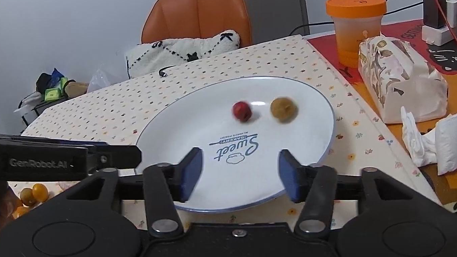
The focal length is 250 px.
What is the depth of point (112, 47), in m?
1.67
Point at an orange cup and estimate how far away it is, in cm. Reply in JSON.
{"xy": [358, 14], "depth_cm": 32.4}
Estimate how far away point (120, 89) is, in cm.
52.7
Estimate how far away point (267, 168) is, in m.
0.23
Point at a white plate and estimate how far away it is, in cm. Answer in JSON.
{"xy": [240, 174], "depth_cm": 23.1}
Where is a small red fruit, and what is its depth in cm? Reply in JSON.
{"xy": [242, 112], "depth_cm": 29.8}
